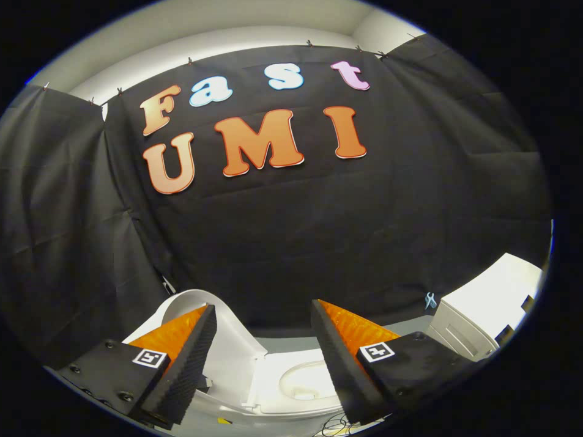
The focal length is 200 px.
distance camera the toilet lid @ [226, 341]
48.0 cm
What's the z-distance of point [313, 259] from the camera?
101.8 cm
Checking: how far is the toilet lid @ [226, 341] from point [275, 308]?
64.1 cm
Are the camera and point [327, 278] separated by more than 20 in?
yes
